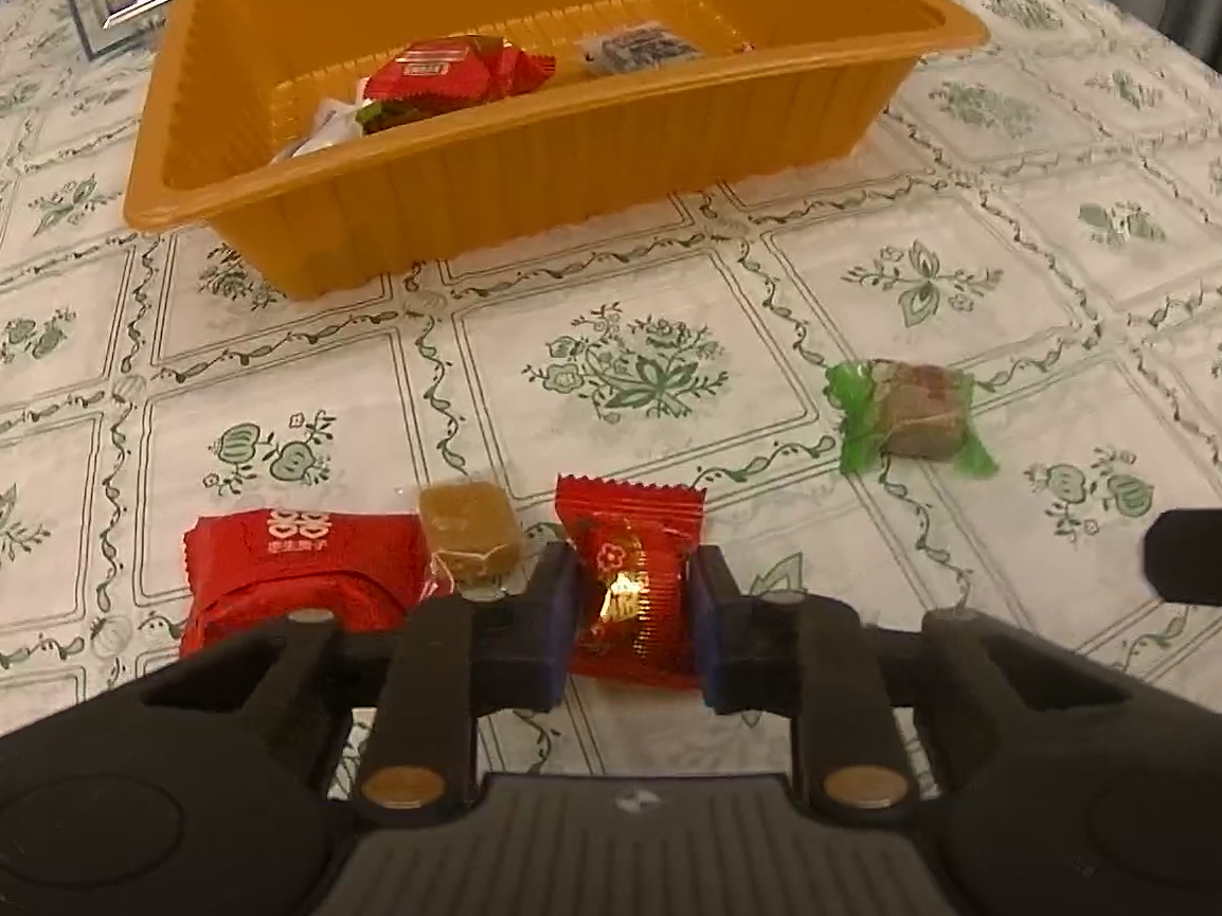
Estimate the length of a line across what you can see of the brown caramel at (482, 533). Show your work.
Actual size ≈ 2.1 cm
Endpoints: (427, 548), (520, 524)
Size in pixels = √((520 − 427)² + (548 − 524)²) = 96 px
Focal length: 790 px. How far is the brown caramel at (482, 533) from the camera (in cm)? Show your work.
Distance from the camera = focal length × actual size / size in pixels = 790 × 2.1 / 96 = 17.3 cm
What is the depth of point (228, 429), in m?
0.20
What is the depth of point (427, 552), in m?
0.16
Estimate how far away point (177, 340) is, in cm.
22.3
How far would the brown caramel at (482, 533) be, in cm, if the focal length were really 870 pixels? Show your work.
Distance from the camera = focal length × actual size / size in pixels = 870 × 2.1 / 96 = 19.0 cm
